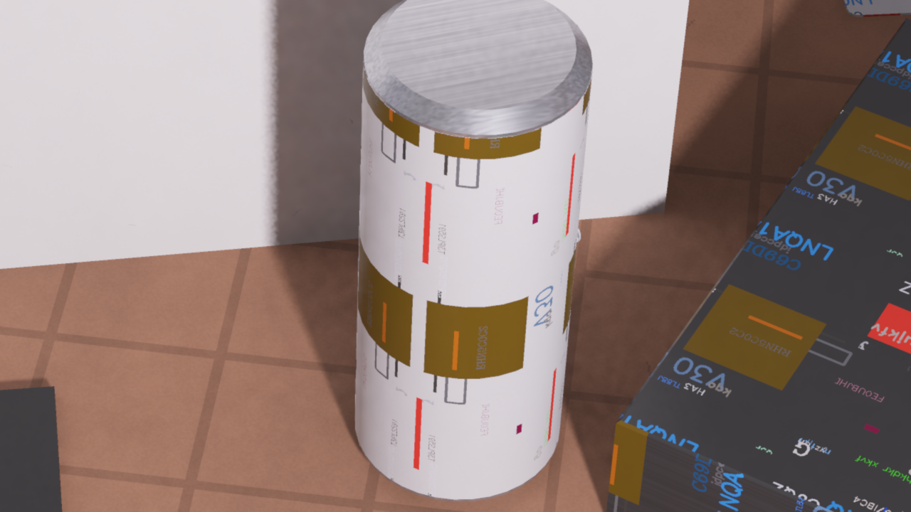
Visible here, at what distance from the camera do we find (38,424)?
815mm

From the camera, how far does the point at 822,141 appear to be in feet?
2.804

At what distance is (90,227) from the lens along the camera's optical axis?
2.805ft

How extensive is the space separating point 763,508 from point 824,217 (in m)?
0.097

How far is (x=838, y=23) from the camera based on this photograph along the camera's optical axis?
94.7 cm

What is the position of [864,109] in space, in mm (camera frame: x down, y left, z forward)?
(-40, -112, 864)

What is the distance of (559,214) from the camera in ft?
2.441

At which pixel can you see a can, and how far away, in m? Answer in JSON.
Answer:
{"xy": [467, 240], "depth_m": 0.736}

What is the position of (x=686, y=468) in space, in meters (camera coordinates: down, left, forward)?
(0.052, -0.057, 0.777)

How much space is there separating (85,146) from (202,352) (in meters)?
0.063

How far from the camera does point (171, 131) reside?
835 millimetres

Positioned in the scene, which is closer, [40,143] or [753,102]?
[40,143]

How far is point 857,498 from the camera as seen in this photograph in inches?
30.07

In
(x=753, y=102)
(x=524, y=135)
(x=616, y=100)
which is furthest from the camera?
(x=753, y=102)

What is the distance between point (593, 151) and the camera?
865 mm

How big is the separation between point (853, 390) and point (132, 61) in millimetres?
202

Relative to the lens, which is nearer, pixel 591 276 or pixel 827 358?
pixel 827 358

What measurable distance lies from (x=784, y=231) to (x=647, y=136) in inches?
2.18
